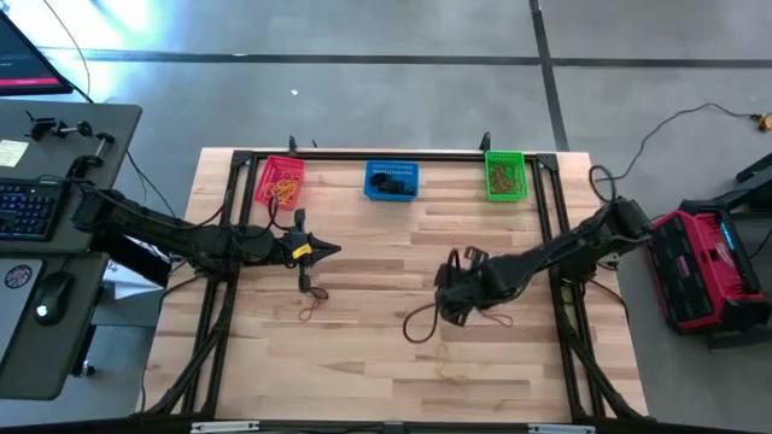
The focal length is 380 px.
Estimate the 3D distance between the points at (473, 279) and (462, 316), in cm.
15.2
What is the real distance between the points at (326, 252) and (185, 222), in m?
0.29
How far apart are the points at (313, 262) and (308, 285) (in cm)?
5.1
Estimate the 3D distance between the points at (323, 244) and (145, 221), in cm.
34.9
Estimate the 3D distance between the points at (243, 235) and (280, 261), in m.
0.11
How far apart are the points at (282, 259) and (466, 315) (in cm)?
42.0
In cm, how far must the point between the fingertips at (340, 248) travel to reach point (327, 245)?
3.4
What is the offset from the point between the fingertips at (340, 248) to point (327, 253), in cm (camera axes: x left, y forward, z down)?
2.7, -2.3, 0.9
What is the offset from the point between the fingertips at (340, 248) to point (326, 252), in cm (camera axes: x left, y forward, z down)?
2.9, -2.4, 0.6
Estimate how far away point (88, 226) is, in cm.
72.3
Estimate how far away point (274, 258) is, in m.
0.81
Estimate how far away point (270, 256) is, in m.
0.80
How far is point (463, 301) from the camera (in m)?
0.74
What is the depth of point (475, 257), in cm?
88.0
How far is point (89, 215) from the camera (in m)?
0.73
